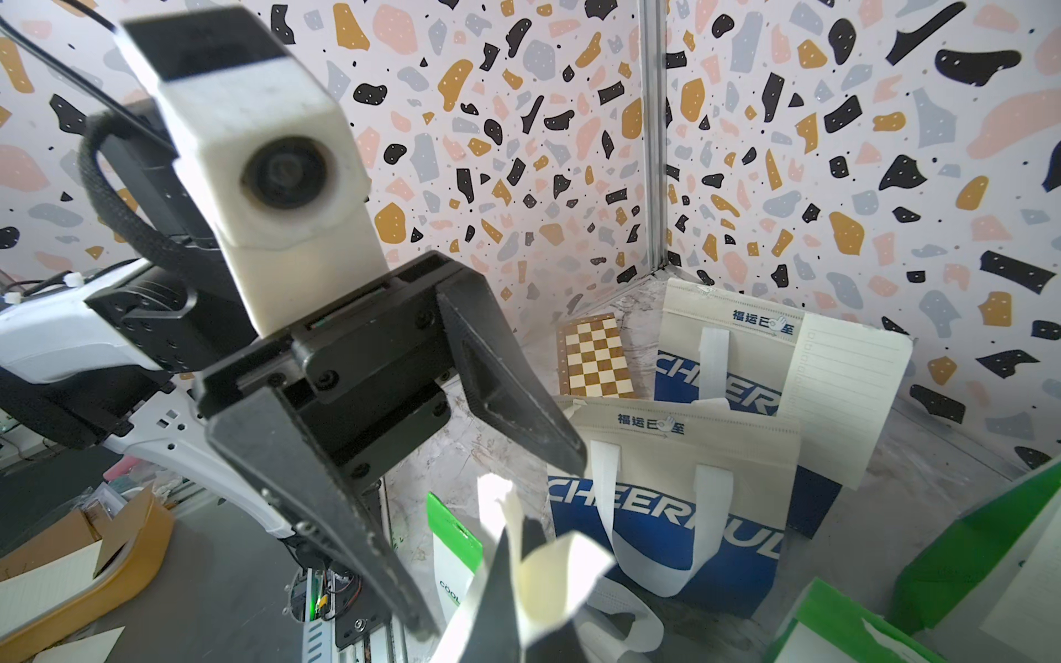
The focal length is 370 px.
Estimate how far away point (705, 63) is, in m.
0.600
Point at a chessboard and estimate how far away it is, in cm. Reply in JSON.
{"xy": [594, 371], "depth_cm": 64.7}
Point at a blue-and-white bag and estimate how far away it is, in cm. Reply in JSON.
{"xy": [694, 468], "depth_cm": 29.7}
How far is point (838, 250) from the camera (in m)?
0.536
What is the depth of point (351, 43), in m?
0.525
